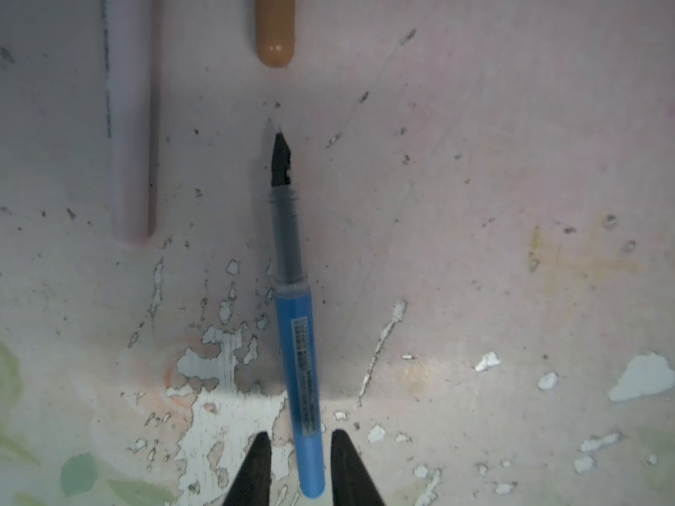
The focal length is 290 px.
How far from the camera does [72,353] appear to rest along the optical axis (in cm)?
9.5

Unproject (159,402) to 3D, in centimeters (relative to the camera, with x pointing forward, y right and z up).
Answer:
(10.2, -7.1, -5.5)

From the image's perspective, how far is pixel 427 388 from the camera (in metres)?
0.109

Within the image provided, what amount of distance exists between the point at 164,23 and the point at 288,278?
7.5cm

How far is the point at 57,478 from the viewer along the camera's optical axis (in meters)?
0.106

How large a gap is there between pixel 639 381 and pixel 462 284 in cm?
7.3

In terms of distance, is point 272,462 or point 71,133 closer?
point 71,133

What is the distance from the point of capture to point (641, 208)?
100 mm

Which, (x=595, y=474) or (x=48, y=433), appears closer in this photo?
(x=48, y=433)

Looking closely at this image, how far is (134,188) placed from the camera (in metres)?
0.085

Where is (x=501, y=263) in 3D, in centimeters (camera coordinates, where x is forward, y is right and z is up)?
(10.1, 5.2, -0.4)

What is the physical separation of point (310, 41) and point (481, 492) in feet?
0.544

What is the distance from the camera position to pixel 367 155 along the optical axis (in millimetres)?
91

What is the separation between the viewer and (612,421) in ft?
0.382

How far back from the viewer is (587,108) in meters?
0.093

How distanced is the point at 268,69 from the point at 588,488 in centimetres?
18.6

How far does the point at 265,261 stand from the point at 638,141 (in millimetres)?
113

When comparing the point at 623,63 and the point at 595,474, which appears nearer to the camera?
the point at 623,63

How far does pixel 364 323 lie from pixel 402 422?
0.042 m

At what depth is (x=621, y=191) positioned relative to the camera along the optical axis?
99 millimetres

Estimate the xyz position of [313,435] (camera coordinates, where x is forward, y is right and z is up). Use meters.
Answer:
(0.094, -0.008, -0.059)
